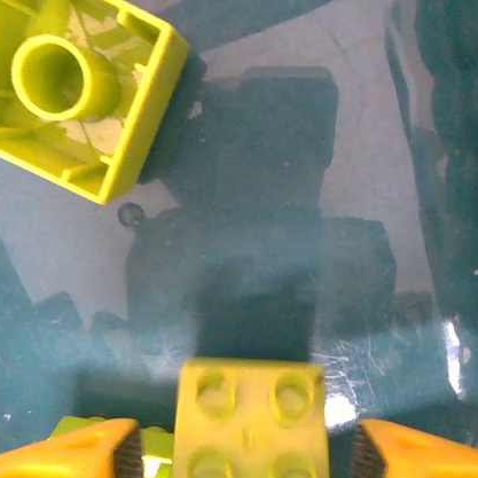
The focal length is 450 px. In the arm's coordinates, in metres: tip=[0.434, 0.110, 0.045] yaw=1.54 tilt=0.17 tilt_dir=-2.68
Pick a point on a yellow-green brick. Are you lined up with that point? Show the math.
Yellow-green brick: at (248, 413)
Spot straight below the gripper: (248, 439)
Gap right in the picture ≈ 0.000 m
Gap up in the picture ≈ 0.004 m
Picture right, in the arm's axes = (cos(yaw), sin(yaw)) = (cos(1.54), sin(1.54)) = (0.031, 1.000)
Picture up, in the arm's axes = (-sin(yaw), cos(yaw)) = (-1.000, 0.031)
Move = gap right * picture right + gap up * picture up = 0.000 * (0.031, 1.000) + 0.004 * (-1.000, 0.031) = (-0.004, 0.000) m
New position = tip + move = (0.434, 0.110) + (-0.004, 0.000) = (0.430, 0.110) m
Distance to move = sqrt((-0.004)^2 + 0.000^2) = 0.004 m
Lined up (within 0.02 m)? 0.004 < 0.02, so yes
